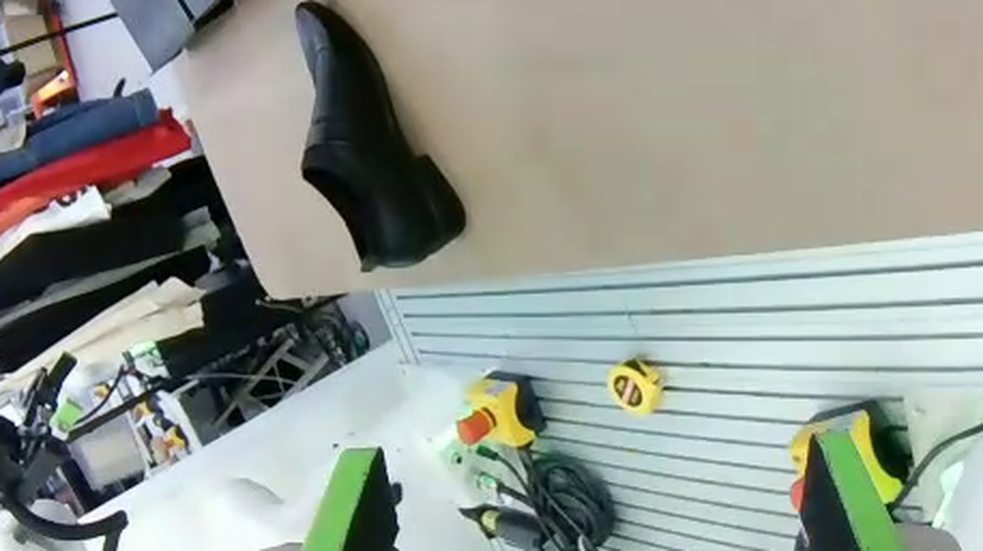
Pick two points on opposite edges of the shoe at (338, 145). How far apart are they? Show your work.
Actual size ≈ 9.4 cm
Edges: (302, 167), (393, 113)
Apparent size = √((393 - 302)² + (167 - 113)²) = 106 px
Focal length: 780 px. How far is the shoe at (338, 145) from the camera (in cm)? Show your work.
Depth = focal length · actual size / apparent size = 780 · 9.4 / 106 = 69.2 cm
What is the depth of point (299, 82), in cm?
80.1
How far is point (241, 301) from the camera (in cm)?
306.1
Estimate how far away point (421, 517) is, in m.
1.190
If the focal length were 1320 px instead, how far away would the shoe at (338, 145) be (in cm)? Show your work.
Depth = focal length · actual size / apparent size = 1320 · 9.4 / 106 = 117.1 cm
